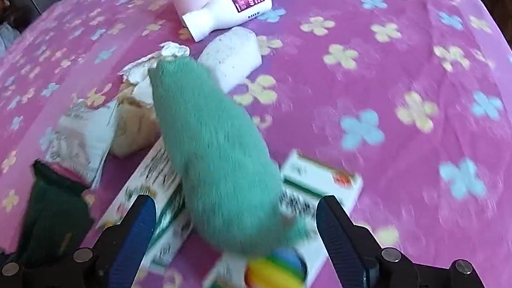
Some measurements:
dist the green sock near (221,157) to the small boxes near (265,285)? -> 72mm
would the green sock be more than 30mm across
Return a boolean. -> true
